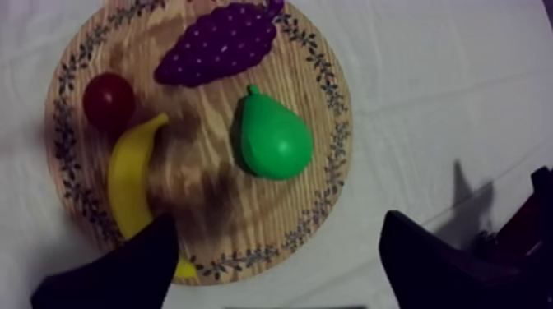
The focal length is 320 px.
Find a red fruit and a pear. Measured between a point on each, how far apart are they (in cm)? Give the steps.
Red fruit: at (108, 98), depth ≈ 24.3 cm
Pear: at (277, 137), depth ≈ 27.8 cm
Difference across the image ≈ 14.9 cm
Depth difference = 27.8 − 24.3 = 3.5 cm
Distance = √(difference across the image² + depth difference²) = √(14.9² + 3.5²) = 15.3 cm
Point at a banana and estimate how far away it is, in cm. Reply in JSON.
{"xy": [133, 149], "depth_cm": 26.3}
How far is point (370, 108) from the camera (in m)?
0.386
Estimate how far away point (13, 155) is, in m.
0.250
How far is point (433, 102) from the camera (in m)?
0.425
